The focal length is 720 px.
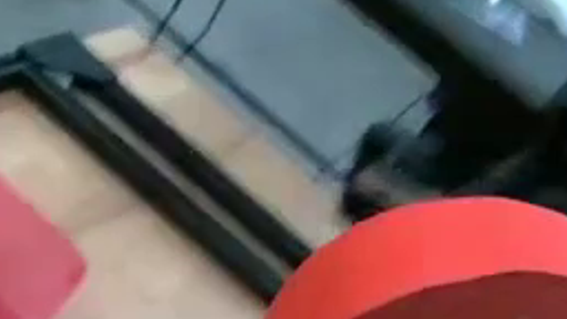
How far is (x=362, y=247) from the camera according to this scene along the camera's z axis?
0.300 ft

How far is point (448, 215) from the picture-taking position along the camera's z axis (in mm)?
90

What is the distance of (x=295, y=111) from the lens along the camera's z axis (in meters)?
2.461

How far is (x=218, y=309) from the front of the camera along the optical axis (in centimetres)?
49.7

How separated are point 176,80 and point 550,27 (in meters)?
0.470

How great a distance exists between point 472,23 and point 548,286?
731mm

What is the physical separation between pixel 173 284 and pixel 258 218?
0.343ft

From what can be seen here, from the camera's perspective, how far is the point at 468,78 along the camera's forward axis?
0.753 metres

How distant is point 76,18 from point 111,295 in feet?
6.757

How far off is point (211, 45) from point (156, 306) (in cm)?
213.3

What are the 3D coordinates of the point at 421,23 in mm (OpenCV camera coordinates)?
(137, -135, 768)

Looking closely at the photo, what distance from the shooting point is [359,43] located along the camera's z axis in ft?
10.318

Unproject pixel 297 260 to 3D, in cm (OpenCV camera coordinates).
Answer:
(1.0, 7.9, 55.8)

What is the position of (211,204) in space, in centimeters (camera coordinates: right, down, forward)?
(-5.8, 3.7, 57.0)

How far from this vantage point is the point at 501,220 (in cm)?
8.7

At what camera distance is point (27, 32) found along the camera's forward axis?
2.167m

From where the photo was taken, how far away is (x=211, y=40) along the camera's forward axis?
2563 mm

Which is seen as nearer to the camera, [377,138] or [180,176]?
[377,138]

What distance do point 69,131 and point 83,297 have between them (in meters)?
0.159
